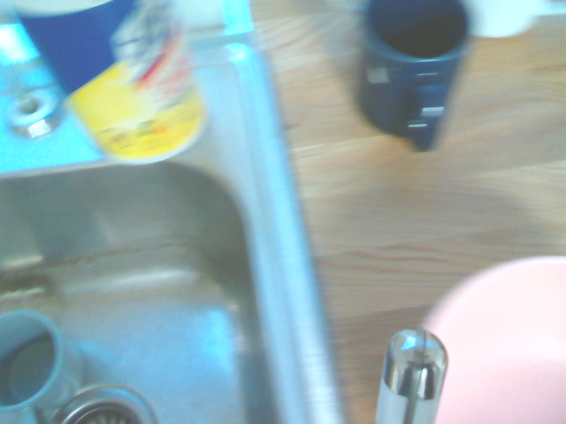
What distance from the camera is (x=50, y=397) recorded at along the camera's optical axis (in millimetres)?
499

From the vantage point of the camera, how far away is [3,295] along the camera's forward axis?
587mm

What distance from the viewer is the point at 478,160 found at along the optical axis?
435 mm

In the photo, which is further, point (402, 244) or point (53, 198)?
point (53, 198)

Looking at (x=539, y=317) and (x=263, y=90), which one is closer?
(x=539, y=317)

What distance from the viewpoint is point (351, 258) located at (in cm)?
40.0

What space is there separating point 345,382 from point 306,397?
0.095 feet

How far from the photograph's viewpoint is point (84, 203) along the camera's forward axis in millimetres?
497

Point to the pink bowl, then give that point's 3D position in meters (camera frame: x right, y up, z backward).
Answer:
(508, 345), at (0.144, -0.089, -0.346)

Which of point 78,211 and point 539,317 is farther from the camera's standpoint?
point 78,211

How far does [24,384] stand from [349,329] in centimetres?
36.2

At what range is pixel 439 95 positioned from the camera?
1.241 ft

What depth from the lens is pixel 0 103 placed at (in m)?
0.47

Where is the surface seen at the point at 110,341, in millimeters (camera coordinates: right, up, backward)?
(-182, -142, -569)

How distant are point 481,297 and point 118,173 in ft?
1.00

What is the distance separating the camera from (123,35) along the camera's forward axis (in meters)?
0.34

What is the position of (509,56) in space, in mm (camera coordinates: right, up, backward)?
(201, 134, -481)

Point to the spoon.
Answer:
(411, 372)

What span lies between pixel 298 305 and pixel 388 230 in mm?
92

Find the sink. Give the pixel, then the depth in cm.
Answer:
[275,266], 39.3 cm
